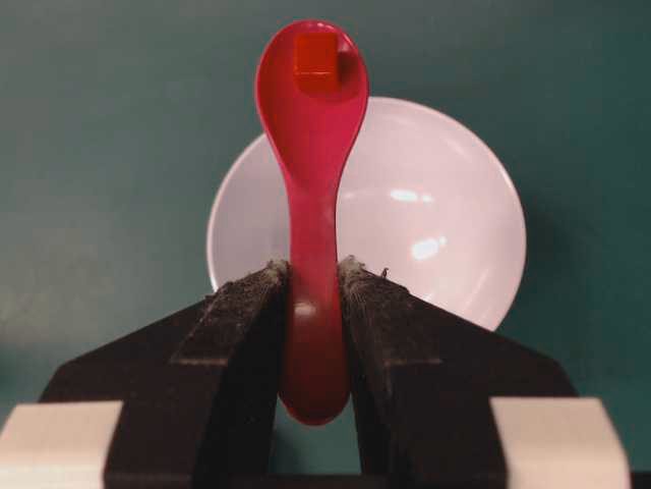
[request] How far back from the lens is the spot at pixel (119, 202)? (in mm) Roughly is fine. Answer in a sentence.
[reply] The scene depth at the spot at pixel (119, 202) is 418 mm.
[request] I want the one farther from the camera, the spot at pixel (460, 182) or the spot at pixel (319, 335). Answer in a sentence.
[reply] Between the spot at pixel (319, 335) and the spot at pixel (460, 182), the one that lies farther from the camera is the spot at pixel (460, 182).
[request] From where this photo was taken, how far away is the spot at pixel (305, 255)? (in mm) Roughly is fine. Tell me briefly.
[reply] The spot at pixel (305, 255) sits 162 mm from the camera.
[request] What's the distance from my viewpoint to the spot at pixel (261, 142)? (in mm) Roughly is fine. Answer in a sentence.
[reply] The spot at pixel (261, 142) has a depth from the camera of 346 mm.
